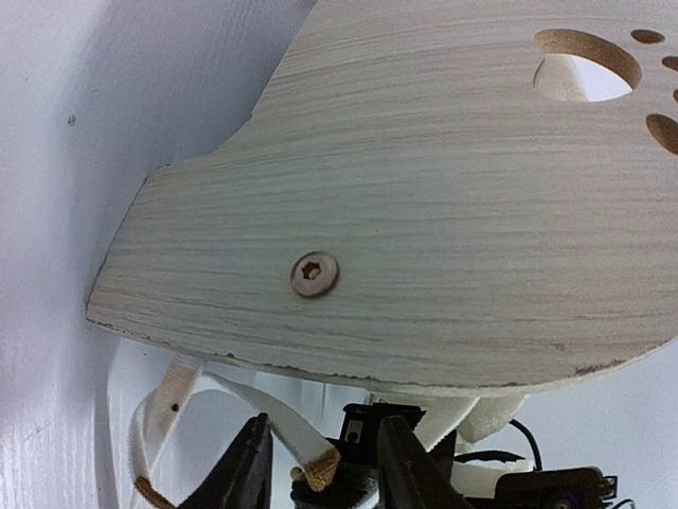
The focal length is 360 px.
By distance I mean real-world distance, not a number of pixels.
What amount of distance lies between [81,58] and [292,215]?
4.50 inches

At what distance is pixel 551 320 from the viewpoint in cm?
6.0

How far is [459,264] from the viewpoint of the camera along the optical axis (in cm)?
7.4

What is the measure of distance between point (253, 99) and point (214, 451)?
22.3cm

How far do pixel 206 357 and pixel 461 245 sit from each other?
0.231 ft

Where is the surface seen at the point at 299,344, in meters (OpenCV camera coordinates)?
(-0.007, 0.021, 0.079)

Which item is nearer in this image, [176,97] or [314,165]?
[314,165]

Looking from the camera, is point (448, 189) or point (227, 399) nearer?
point (448, 189)

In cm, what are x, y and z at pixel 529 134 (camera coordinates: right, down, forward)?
(5.4, -3.1, 8.4)

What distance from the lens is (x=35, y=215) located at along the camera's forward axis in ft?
0.33

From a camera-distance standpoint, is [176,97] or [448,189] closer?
[448,189]

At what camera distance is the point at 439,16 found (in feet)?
0.44

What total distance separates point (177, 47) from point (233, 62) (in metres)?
0.05

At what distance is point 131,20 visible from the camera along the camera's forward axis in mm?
129

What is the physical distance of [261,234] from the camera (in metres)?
0.10

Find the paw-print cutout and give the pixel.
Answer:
(587, 63)

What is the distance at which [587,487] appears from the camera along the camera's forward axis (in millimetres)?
99

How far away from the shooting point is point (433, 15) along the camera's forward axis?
135 mm
